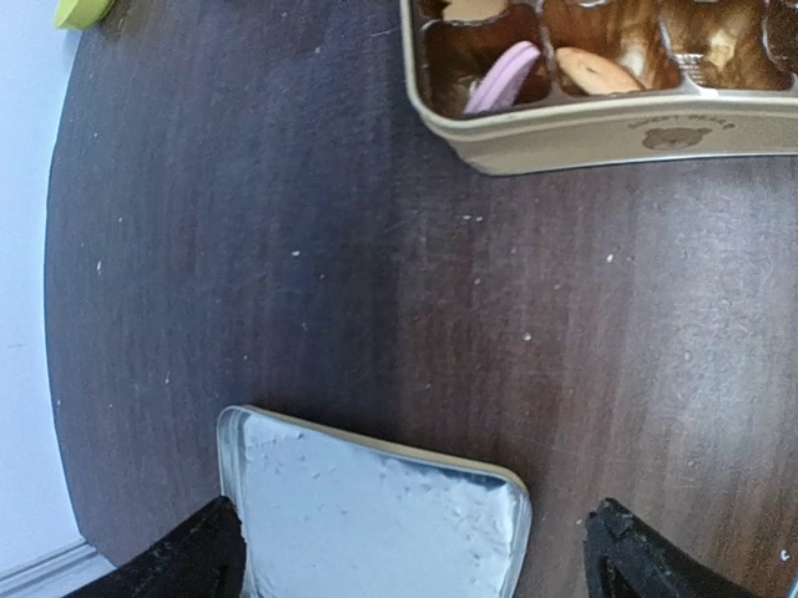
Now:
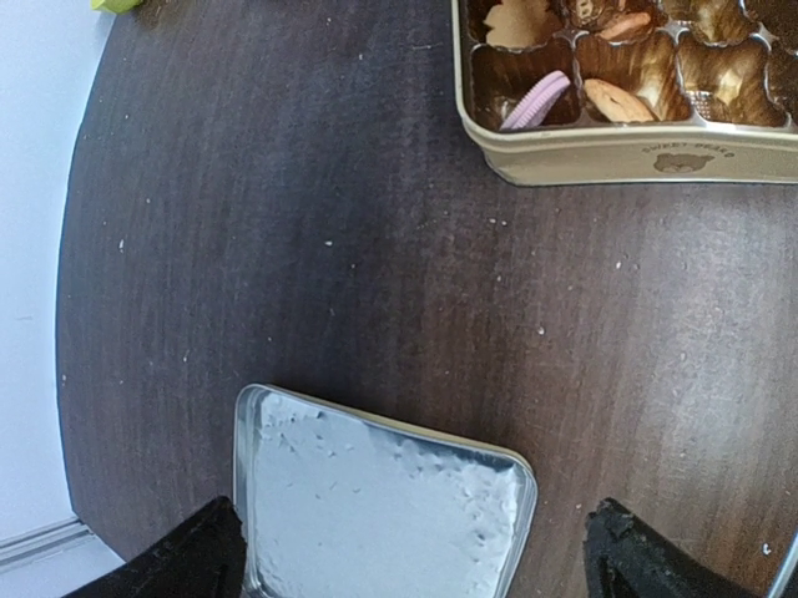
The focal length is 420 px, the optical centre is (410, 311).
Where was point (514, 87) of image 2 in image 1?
[480, 65]
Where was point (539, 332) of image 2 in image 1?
[525, 337]
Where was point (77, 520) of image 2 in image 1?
[85, 542]
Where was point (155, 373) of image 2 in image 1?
[140, 395]
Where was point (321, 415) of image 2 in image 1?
[301, 436]
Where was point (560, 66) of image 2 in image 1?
[526, 36]
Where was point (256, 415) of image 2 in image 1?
[239, 437]
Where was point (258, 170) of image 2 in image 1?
[222, 180]
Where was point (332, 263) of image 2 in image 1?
[300, 275]
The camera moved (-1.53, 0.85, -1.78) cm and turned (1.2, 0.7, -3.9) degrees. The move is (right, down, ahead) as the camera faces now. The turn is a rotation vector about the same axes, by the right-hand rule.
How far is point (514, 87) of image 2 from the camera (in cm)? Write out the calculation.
In image 1: (480, 65)
Lens distortion: too large to triangulate
Depth by eye ≈ 16.0 cm
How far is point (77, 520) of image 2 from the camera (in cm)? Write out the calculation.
In image 1: (85, 542)
Lens distortion: too large to triangulate
Depth by eye ≈ 42.8 cm
